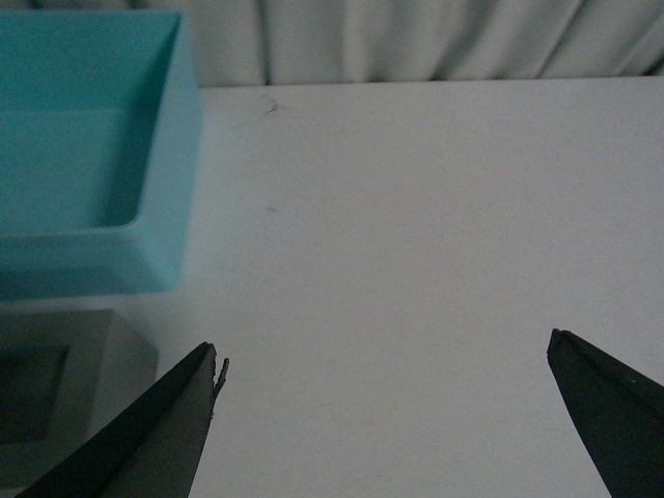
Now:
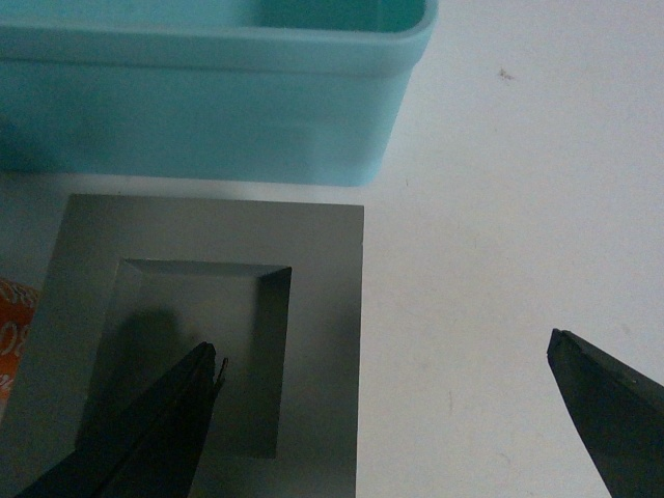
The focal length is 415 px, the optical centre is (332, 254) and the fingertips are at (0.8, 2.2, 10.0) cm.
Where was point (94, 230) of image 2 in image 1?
out of view
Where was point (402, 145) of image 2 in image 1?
[199, 261]
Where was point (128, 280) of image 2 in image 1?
out of view
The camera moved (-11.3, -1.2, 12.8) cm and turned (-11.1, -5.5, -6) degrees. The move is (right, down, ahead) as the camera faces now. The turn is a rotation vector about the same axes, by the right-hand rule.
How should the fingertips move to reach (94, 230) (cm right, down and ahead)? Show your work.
In image 1: out of view, so can't triangulate
Depth ≈ 12.5 cm
Right of the camera = (x - centre x) × depth / focal length = (94 - 332) × 12.5 / 415 = -7.2 cm
Down from the camera = (y - centre y) × depth / focal length = (230 - 254) × 12.5 / 415 = -0.7 cm
From the fingertips = (right, down, depth) - fingertips = (-7.2, -0.7, 12.5) - (0.8, 2.2, 10.0) = (-8.0, -2.9, 2.5) cm
Between the fingers? no
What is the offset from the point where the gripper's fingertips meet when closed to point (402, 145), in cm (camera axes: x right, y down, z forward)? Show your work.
In image 1: (199, 261)
Lens distortion: small
Corrected for the turn = (199, 261) rotated by (11.1, 5.5, 6) degrees = (244, 169)
Disparity in x = 244 - 402 = -158 px
Pixels from centre = 244 - 332 = -88 px
Depth = (focal length × move right - pixels from centre × move ahead) / disparity = (415 × (-11.3) - (-88) × 12.8) / (-158) = (-4689.5 - (-1126.4)) / (-158) = -3563.1 / (-158) = 22.6 cm
Right of the camera = (x - centre x) × depth / focal length = (402 - 332) × 22.6 / 415 = 3.8 cm
Down from the camera = (y - centre y) × depth / focal length = (145 - 254) × 22.6 / 415 = -5.9 cm
From the fingertips = (right, down, depth) - fingertips = (3.8, -5.9, 22.6) - (0.8, 2.2, 10.0) = (3.0, -8.1, 12.6) cm
Between the fingers? no
